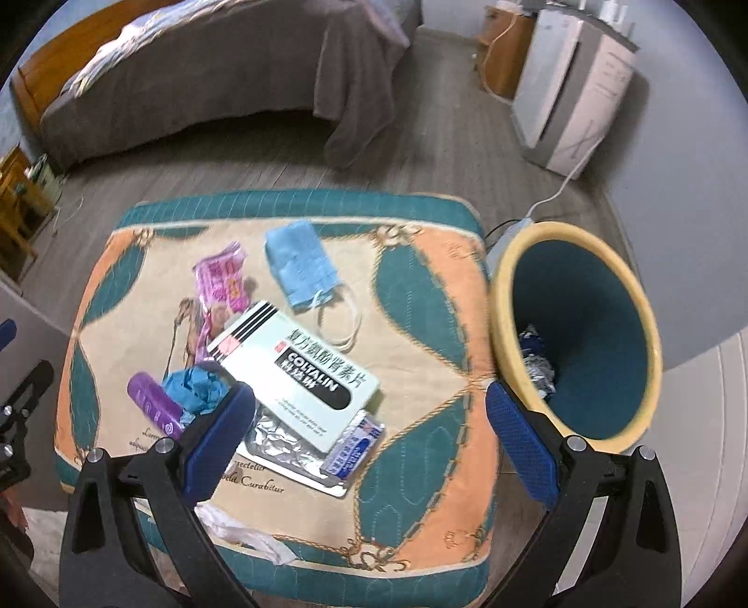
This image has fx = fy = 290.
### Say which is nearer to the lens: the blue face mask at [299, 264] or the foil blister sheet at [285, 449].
The foil blister sheet

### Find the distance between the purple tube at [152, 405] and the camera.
Approximately 18 cm

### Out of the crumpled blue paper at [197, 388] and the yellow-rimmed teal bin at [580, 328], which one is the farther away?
The yellow-rimmed teal bin

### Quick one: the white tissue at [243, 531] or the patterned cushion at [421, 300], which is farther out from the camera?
The patterned cushion

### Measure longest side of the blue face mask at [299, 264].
Approximately 8 cm

